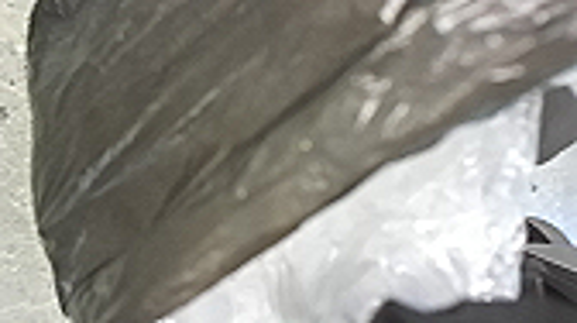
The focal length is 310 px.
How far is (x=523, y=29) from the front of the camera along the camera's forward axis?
0.068 meters

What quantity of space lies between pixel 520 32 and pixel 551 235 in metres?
0.561

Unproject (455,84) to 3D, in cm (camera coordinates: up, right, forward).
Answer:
(1.8, 3.9, 7.3)

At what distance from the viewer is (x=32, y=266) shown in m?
0.400

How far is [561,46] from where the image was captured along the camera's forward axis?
0.069 m

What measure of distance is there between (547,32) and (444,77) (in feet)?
0.073

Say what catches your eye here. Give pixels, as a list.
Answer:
- bag (173, 128)

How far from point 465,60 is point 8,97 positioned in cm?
48.0

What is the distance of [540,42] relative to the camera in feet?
0.225

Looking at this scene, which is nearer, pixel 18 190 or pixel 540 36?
pixel 540 36

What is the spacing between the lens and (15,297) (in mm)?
400

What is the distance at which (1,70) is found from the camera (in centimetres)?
36.5

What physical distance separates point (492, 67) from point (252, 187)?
2.81 inches

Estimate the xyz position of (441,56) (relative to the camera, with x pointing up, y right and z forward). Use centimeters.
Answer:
(2.4, 3.5, 7.2)

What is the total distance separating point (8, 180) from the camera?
0.379m

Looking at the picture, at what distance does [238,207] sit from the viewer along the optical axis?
101mm
